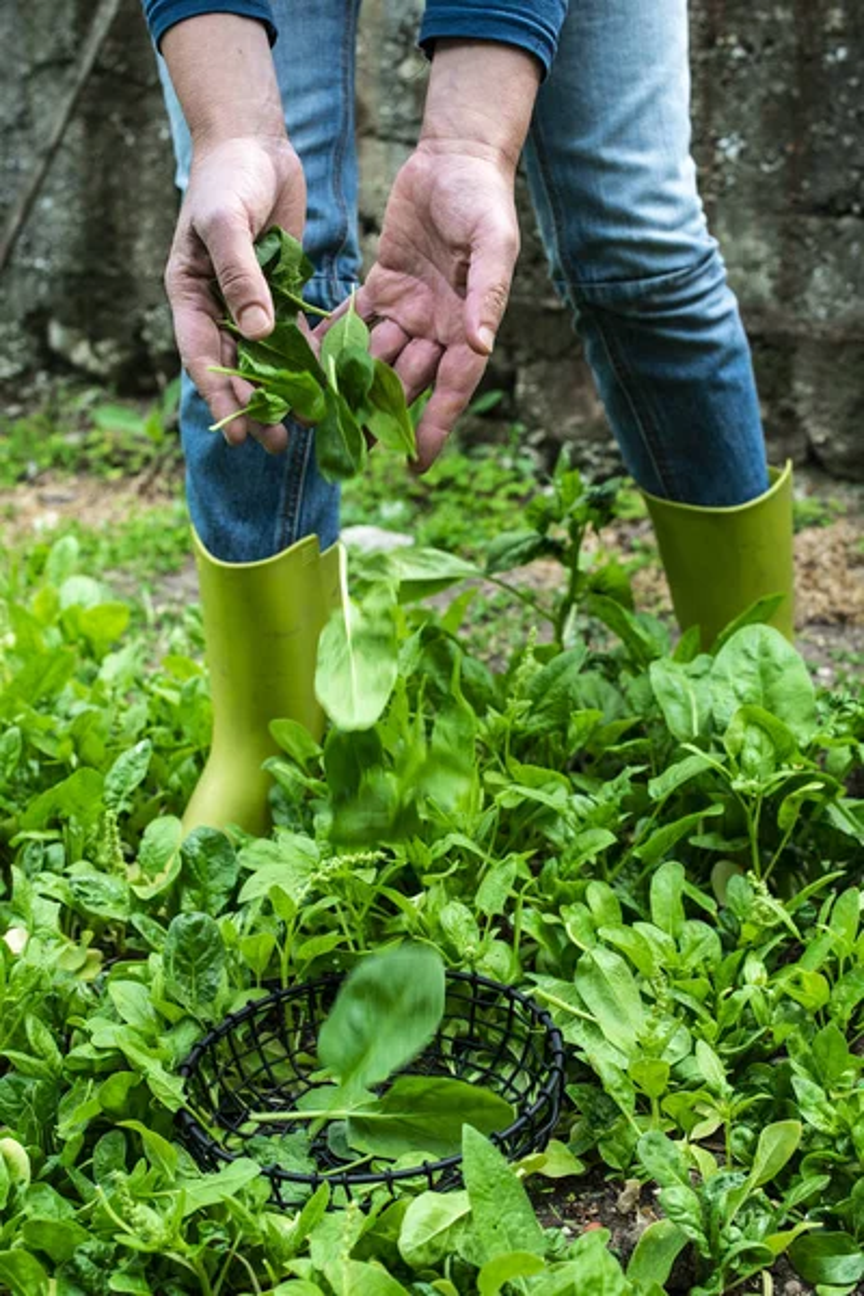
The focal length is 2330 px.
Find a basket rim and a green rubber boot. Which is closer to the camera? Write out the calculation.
Basket rim: pixel (366, 1176), depth ≈ 137.7 cm
Green rubber boot: pixel (258, 670), depth ≈ 181.0 cm
Compare the depths: 137.7 < 181.0
Answer: basket rim
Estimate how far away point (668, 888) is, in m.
1.588
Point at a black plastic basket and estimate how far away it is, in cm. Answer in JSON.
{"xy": [290, 1063], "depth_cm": 159.1}
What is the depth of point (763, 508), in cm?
191.0
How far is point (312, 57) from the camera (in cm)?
172.5
